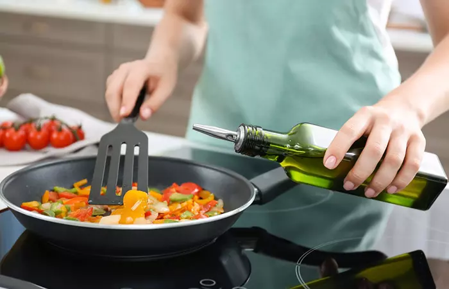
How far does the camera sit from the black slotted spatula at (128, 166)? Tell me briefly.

100.0 cm or so.

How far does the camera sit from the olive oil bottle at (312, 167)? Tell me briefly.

98.2 cm or so.

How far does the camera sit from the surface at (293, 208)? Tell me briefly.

107.3 cm or so.

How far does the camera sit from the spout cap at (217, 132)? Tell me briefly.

94.0 cm or so.

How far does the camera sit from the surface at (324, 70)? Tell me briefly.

133.3 cm or so.

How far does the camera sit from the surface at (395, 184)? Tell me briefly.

94.0 cm or so.

